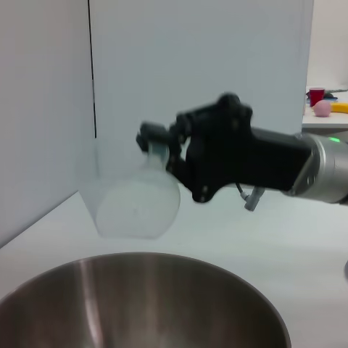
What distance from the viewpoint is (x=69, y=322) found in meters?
0.375

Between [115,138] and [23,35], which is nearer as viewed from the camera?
[23,35]

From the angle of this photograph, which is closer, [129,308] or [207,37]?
[129,308]

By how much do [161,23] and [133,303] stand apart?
22.09 inches

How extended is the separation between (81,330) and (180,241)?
0.891 feet

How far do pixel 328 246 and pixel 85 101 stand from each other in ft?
1.615

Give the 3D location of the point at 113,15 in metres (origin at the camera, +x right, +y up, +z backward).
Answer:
(-0.111, 0.292, -0.813)

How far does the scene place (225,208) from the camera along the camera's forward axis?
756mm

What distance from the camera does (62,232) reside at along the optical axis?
66.4 centimetres

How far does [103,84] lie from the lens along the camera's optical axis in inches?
33.69

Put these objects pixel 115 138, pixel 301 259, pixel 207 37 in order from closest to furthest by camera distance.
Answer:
pixel 301 259 < pixel 207 37 < pixel 115 138

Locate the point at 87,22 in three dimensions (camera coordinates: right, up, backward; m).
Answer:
(-0.160, 0.281, -0.816)

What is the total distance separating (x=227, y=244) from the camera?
62.8 centimetres

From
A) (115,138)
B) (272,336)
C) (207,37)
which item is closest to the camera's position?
(272,336)

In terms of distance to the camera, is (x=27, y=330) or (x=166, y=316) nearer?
(x=27, y=330)

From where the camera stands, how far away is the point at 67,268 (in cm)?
37.6

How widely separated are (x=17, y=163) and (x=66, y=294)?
12.71 inches

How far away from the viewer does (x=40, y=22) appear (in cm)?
66.6

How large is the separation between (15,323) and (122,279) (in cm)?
9.7

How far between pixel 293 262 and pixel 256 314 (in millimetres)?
263

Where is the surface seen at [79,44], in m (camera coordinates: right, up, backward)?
(-0.170, 0.233, -0.791)

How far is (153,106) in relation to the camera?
0.850m

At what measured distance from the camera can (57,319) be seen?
368mm
